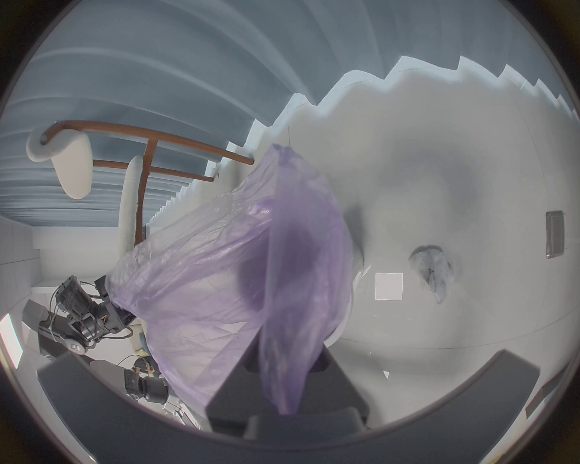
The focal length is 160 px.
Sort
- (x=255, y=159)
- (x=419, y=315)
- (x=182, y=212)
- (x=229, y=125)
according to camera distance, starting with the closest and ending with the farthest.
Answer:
(x=419, y=315) → (x=229, y=125) → (x=255, y=159) → (x=182, y=212)

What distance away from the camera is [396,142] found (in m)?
0.32

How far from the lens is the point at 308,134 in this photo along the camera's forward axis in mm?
469

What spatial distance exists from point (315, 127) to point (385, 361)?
0.76m

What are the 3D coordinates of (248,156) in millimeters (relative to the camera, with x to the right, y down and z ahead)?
(-184, -338, 641)

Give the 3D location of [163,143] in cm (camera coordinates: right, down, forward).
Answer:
(-54.0, -38.1, 49.3)

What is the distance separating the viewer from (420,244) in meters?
0.30

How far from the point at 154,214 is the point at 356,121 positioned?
108.79 inches

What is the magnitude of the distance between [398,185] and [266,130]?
544mm

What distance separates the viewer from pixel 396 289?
328mm

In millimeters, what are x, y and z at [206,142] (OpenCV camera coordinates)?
(-374, -407, 594)

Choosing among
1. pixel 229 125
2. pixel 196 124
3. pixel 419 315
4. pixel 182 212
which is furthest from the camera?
pixel 182 212

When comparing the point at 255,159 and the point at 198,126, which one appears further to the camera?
the point at 255,159

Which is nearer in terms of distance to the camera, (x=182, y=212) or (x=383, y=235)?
(x=383, y=235)

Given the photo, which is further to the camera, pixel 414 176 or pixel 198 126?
pixel 198 126

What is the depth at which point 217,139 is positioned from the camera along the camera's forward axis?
0.63 metres

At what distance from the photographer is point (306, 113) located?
0.47 metres

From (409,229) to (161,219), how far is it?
2.36m

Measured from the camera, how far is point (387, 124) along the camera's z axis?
0.33 meters

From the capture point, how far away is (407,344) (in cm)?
29.5

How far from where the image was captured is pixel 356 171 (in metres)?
0.39

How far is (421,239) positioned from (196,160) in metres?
1.03

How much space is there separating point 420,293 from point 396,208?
217 millimetres
